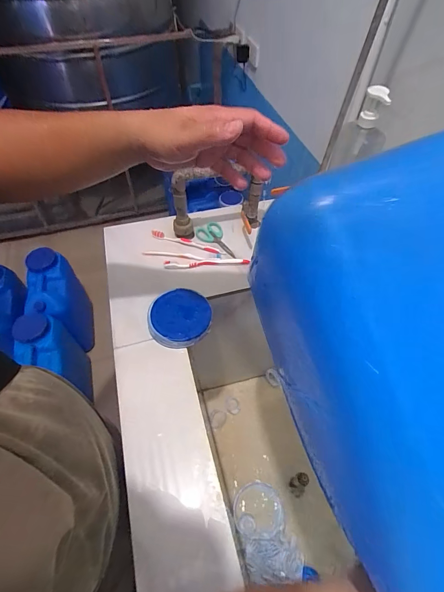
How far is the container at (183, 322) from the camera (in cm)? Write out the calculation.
Edges: (147, 318), (212, 318)
True span across the view ≈ 12.3 cm
Span in pixels = 212 - 147 = 65 px
Focal length ≈ 320 px
Distance = focal length · true span / span in pixels = 320 · 12.3 / 65 = 60.6 cm
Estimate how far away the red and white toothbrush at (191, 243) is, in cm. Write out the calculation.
Edges: (151, 232), (222, 253)
True span across the view ≈ 16.8 cm
Span in pixels = √((222 - 151)² + (253 - 232)²) = 74 px
Distance = focal length · true span / span in pixels = 320 · 16.8 / 74 = 72.6 cm
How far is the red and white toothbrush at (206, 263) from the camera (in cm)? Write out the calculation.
Edges: (163, 266), (250, 262)
True span across the view ≈ 19.0 cm
Span in pixels = √((250 - 163)² + (266 - 262)²) = 87 px
Distance = focal length · true span / span in pixels = 320 · 19.0 / 87 = 69.9 cm
